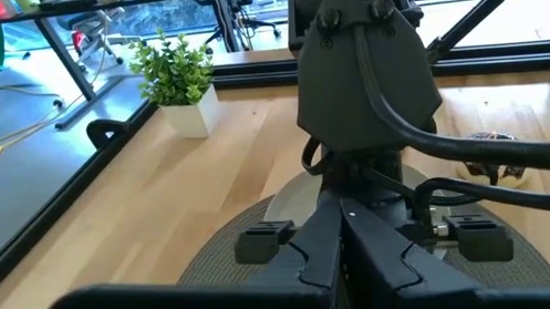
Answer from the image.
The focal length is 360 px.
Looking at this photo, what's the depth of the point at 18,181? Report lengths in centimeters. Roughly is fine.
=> 252
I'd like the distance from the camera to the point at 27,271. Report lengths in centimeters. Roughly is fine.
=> 47
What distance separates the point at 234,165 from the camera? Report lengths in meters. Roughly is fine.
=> 0.54
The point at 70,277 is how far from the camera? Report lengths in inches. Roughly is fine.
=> 17
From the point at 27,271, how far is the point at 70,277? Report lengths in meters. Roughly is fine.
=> 0.07
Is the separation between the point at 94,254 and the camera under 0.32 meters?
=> no
